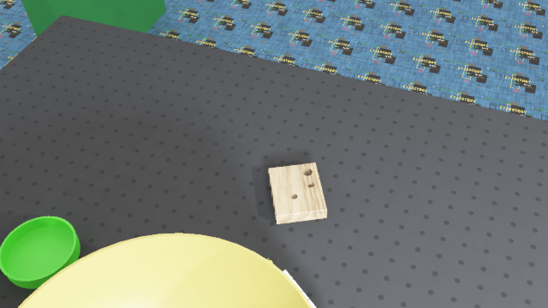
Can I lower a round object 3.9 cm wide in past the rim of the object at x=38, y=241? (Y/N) Y
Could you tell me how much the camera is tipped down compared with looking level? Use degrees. 48
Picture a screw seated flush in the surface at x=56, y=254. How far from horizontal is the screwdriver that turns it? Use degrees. 90
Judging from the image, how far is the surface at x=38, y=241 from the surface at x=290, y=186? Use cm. 26.3
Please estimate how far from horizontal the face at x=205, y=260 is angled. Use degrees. 81
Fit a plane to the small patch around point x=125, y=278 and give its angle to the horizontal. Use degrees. 77
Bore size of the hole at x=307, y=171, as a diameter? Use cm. 1.1
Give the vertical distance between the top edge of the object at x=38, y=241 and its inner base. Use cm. 1.3
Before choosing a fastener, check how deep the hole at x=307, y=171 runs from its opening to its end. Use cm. 1.1
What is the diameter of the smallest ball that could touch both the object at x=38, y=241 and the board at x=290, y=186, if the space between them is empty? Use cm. 19.8
